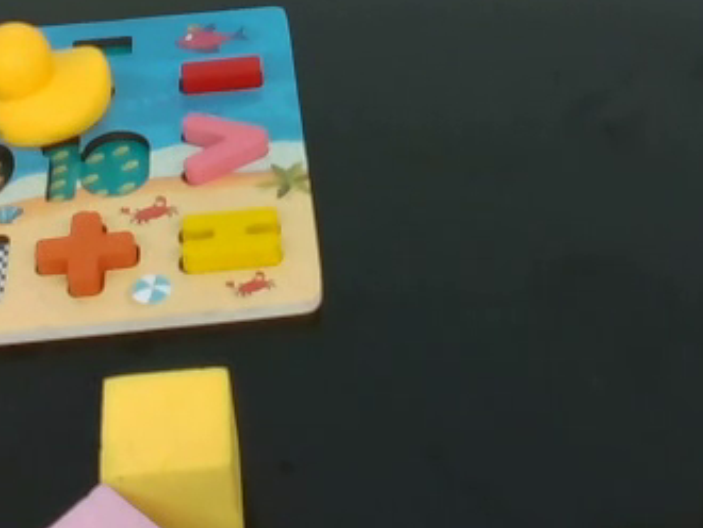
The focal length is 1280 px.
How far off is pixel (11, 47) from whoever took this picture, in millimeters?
461 mm
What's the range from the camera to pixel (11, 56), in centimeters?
46.1 cm
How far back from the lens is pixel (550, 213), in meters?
0.462 m
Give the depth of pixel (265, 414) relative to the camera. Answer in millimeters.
398 mm
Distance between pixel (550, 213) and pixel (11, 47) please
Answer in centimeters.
20.4 cm
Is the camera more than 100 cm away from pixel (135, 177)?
nope
